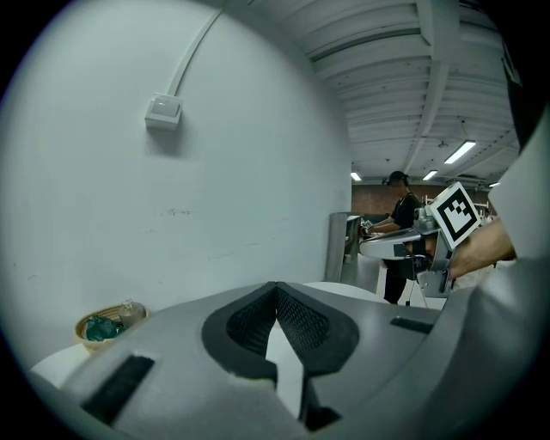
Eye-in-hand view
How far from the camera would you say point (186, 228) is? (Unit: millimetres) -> Roughly 324 mm
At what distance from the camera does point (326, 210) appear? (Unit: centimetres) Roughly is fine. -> Roughly 102 cm
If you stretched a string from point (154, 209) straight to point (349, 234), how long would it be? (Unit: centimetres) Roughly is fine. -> Roughly 139 cm
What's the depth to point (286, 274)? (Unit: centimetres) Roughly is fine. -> Roughly 69 cm
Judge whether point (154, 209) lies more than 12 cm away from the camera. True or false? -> True
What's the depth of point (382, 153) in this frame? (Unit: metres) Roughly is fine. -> Roughly 2.39 m
